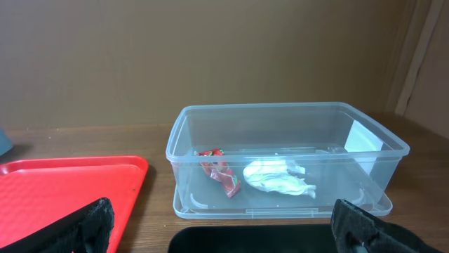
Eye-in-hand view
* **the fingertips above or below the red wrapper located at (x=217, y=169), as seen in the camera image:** Below
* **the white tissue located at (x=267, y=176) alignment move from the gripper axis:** Right: 6.0 centimeters, down: 11.7 centimeters
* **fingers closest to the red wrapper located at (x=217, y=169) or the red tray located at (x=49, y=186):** The red wrapper
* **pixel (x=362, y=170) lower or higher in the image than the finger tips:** Higher
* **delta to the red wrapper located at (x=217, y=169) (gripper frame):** Left: 0.7 centimeters, down: 10.3 centimeters, forward: 17.3 centimeters
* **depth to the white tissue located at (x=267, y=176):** 30.6 centimeters
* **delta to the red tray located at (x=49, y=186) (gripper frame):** Left: 30.6 centimeters, down: 19.1 centimeters, forward: 24.3 centimeters
